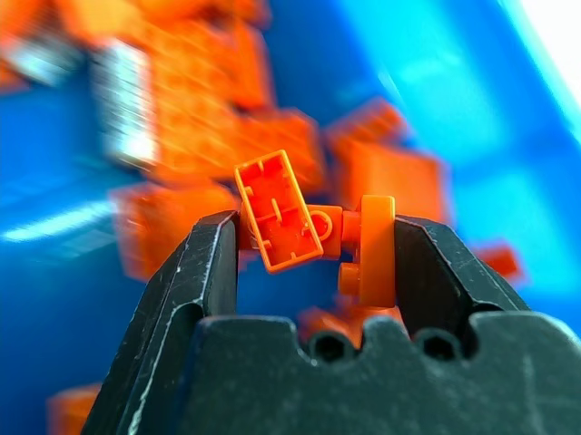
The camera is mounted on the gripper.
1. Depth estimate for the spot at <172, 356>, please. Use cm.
~6 centimeters
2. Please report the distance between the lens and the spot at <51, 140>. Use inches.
~5 inches
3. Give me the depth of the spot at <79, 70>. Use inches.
~6 inches
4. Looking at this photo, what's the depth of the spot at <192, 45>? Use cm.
~14 centimeters
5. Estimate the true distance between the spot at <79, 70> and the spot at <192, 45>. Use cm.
~5 centimeters
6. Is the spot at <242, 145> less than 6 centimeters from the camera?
no
